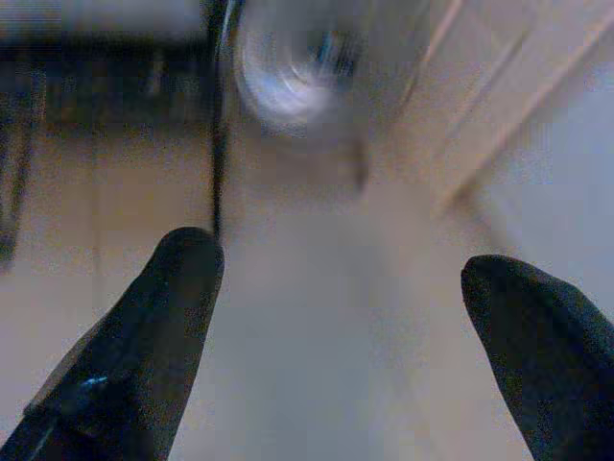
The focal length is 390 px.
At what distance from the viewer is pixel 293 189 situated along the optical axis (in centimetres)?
91.9

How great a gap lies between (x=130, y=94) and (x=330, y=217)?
558 mm

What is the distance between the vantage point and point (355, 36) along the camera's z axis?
787 mm

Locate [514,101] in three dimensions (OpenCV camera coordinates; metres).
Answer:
(0.452, -0.284, 0.863)

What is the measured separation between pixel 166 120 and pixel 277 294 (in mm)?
489

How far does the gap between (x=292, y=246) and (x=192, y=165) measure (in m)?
0.289

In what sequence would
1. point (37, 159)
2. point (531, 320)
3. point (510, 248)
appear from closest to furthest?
point (531, 320) → point (37, 159) → point (510, 248)

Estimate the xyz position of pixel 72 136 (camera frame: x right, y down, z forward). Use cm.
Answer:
(-52.0, -20.3, 85.0)

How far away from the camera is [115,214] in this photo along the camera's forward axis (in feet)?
2.626

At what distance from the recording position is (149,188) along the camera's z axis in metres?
0.836

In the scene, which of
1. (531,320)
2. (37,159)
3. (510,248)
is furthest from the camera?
(510,248)

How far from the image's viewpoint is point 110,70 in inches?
37.14

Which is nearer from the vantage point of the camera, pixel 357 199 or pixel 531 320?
pixel 531 320

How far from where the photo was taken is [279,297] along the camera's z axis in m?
0.815

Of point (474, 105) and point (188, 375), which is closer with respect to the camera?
point (188, 375)

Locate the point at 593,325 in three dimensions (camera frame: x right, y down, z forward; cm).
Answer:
(4.9, 1.7, 6.8)

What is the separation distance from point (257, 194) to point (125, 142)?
316 mm

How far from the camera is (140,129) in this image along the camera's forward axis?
2.937 feet

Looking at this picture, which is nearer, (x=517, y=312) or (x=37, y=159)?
(x=517, y=312)

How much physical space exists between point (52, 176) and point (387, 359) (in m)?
0.795

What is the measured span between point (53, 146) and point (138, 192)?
21.2 cm

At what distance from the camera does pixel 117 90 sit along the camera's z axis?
3.034 feet

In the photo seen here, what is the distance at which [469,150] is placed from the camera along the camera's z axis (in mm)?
1007
